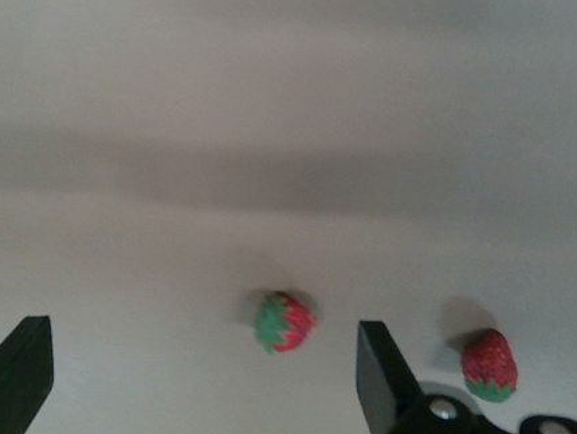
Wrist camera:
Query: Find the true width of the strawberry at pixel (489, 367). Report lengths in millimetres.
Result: 30
